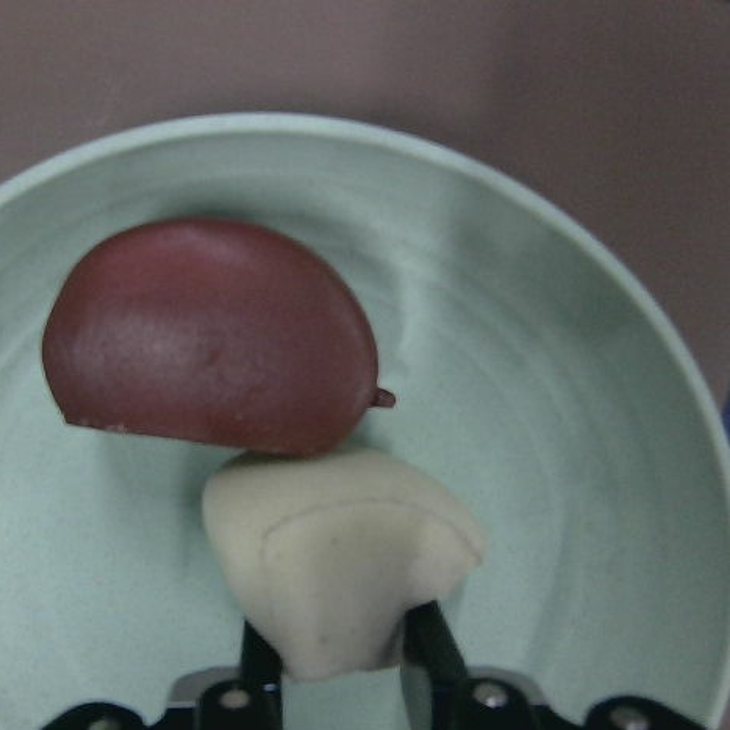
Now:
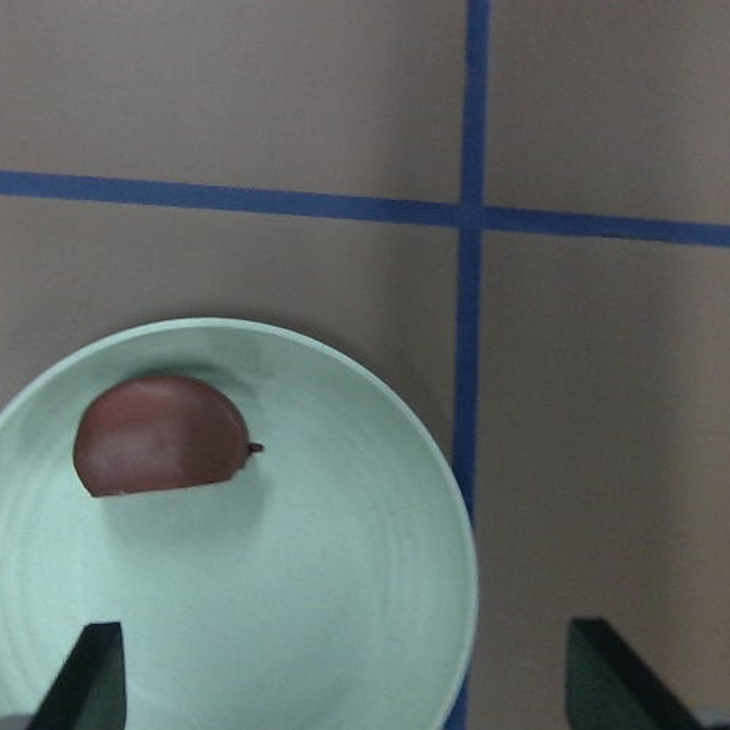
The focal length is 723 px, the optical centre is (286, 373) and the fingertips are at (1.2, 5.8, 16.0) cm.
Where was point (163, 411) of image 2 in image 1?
[225, 294]
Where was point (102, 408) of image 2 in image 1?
[110, 265]
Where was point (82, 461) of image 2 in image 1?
[56, 358]
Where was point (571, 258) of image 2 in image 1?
out of view
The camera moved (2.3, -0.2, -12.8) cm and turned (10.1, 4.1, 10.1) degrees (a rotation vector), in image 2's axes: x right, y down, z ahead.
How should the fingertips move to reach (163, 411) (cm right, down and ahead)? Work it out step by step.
In image 1: (225, 294)
Lens distortion: small
With the camera's turn undone = (225, 294) rotated by (-10.1, -4.1, -10.1) degrees = (171, 438)
Shift in y = 438 - 411 = 27 px
Pixels from centre = 438 - 373 = 65 px
Depth = (focal length × move down - pixels from centre × move ahead) / shift = (723 × (-0.2) - 65 × (-12.8)) / 27 = (-144.6 - (-832)) / 27 = 687.4 / 27 = 25.5 cm
Right of the camera = (x - centre x) × depth / focal length = (163 - 286) × 25.5 / 723 = -4.3 cm
Down from the camera = (y - centre y) × depth / focal length = (411 - 373) × 25.5 / 723 = 1.3 cm
Offset = (right, down, depth) - fingertips = (-4.3, 1.3, 25.5) - (1.2, 5.8, 16.0) = (-5.5, -4.5, 9.5) cm
Would closing now pinch that exact spot? no
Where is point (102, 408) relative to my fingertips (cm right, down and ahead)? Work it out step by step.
In image 1: (110, 265)
Lens distortion: small
With the camera's turn undone = (110, 265) rotated by (-10.1, -4.1, -10.1) degrees = (50, 429)
Shift in x = 50 - 102 = -52 px
Pixels from centre = 50 - 286 = -236 px
Depth = (focal length × move right - pixels from centre × move ahead) / shift = (723 × 2.3 - (-236) × (-12.8)) / (-52) = (1662.9 - 3020.8) / (-52) = -1357.9 / (-52) = 26.1 cm
Right of the camera = (x - centre x) × depth / focal length = (102 - 286) × 26.1 / 723 = -6.6 cm
Down from the camera = (y - centre y) × depth / focal length = (408 - 373) × 26.1 / 723 = 1.3 cm
Offset = (right, down, depth) - fingertips = (-6.6, 1.3, 26.1) - (1.2, 5.8, 16.0) = (-7.8, -4.5, 10.1) cm
Would closing now pinch that exact spot? no
